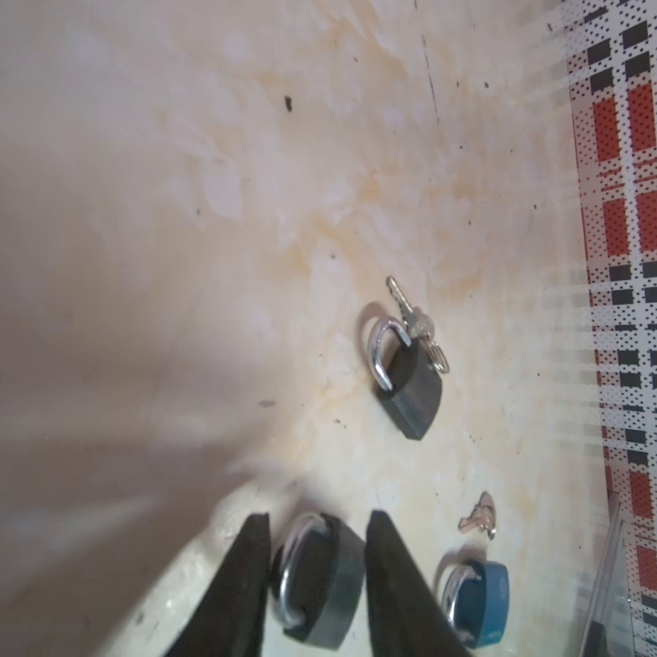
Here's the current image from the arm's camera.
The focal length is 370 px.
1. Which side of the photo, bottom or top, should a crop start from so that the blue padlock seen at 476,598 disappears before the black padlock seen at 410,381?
Bottom.
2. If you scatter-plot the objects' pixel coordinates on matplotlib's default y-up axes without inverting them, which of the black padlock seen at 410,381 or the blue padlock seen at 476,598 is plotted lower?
The black padlock.
